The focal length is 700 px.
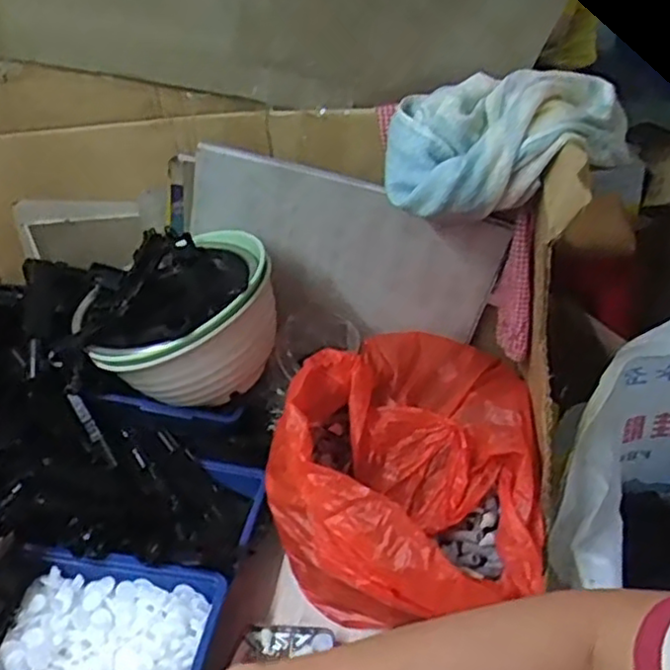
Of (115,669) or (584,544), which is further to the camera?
(584,544)

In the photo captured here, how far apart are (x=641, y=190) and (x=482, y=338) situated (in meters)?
0.924

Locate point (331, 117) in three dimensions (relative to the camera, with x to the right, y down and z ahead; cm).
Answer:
(-0.3, -18.5, 59.4)

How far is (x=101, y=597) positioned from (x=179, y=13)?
1.516ft

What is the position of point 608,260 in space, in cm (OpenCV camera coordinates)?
(46.9, -12.8, 119.7)

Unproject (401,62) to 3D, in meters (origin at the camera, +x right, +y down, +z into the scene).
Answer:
(0.062, -0.254, 0.651)

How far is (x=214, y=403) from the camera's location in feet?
1.966

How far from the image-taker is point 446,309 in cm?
66.6

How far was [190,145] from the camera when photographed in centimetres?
65.7

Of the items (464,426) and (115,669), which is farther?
(464,426)

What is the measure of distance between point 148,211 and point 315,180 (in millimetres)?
173

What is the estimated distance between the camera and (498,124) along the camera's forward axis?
526mm

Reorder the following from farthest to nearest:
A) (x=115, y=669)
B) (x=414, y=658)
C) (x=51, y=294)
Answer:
(x=51, y=294) > (x=115, y=669) > (x=414, y=658)

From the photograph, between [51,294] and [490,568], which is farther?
[51,294]

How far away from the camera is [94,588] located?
506mm

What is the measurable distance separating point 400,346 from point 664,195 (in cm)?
108.0

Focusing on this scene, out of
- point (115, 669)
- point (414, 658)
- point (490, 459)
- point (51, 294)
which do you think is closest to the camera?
point (414, 658)

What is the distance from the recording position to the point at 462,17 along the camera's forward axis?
1.529 feet

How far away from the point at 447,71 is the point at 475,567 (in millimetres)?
413

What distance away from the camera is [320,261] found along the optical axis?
0.649 m

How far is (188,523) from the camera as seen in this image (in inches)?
22.66

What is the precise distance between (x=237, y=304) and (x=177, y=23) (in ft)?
0.826

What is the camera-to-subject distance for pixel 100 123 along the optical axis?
629 mm
